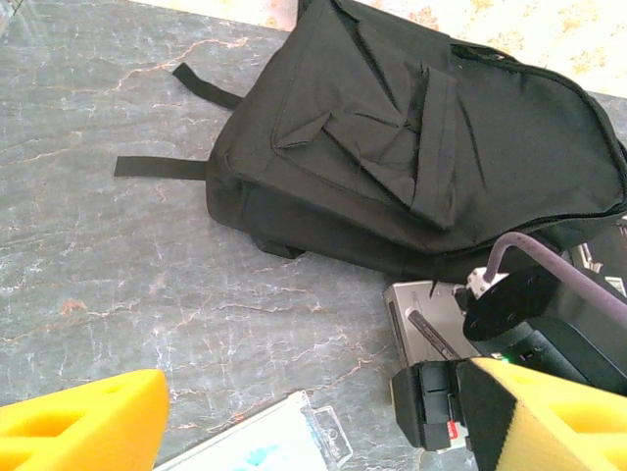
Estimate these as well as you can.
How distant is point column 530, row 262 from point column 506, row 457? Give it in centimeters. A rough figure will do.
Somewhere around 34 cm.
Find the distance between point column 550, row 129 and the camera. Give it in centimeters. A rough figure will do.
44 cm.
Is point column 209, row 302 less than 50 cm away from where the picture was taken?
Yes
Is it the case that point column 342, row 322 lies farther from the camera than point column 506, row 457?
Yes
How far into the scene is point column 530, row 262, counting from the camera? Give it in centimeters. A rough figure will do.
It's roughly 37 cm from the lens.
